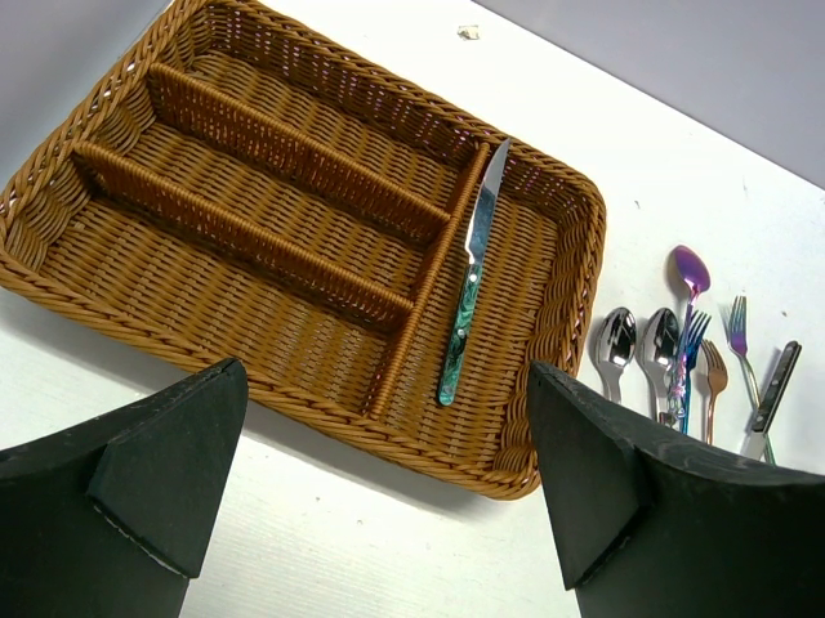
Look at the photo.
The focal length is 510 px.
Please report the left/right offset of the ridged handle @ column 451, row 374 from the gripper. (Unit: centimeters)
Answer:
Right by 4.3 centimeters
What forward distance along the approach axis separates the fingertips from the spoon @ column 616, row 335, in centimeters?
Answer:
19.1 centimeters
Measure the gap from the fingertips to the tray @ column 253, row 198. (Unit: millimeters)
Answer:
307 millimeters
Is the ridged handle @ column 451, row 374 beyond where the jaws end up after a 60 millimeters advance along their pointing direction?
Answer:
Yes
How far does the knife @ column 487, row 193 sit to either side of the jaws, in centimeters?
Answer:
Right by 7.5 centimeters
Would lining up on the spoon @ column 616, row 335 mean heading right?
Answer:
Yes
